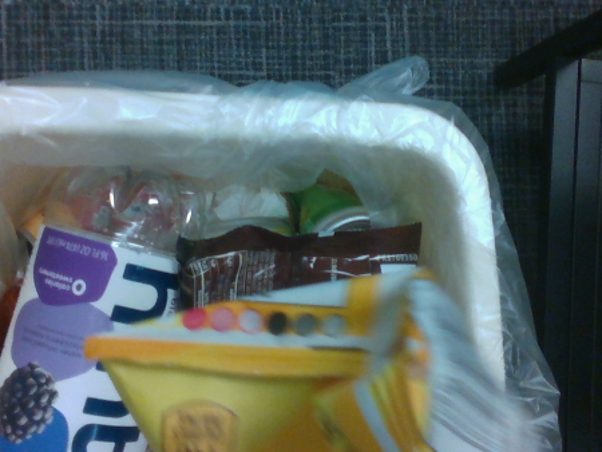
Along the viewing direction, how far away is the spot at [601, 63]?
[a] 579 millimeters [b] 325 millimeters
[a]
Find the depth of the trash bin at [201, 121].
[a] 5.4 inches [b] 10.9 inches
[b]
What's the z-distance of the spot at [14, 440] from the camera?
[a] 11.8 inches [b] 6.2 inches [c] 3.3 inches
[a]
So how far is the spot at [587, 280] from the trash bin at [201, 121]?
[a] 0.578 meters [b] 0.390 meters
[b]
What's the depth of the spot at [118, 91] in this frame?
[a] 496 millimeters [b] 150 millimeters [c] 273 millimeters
[c]
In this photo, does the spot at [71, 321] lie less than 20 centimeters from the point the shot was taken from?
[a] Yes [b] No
[b]
